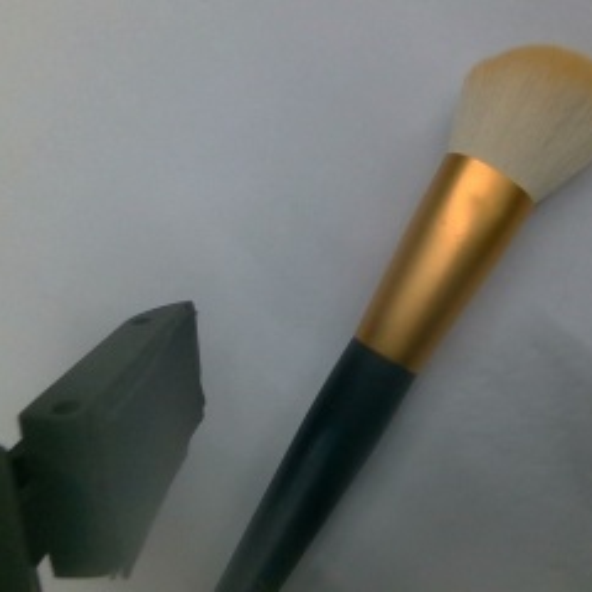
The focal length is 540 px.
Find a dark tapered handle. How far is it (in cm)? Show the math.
Pixel: (368, 383)
Edges: (282, 462), (339, 496)
Size in pixels = sqrt((339 - 282)**2 + (496 - 462)**2) = 66 px
Real size ~ 1.5 cm
Depth = focal length * real size / size in pixels = 540 * 1.5 / 66 = 12.3 cm
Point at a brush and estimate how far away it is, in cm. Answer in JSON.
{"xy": [541, 117], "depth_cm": 11.0}
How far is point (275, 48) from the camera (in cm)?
14.0
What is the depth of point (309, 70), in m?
0.138
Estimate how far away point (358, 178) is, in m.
0.134
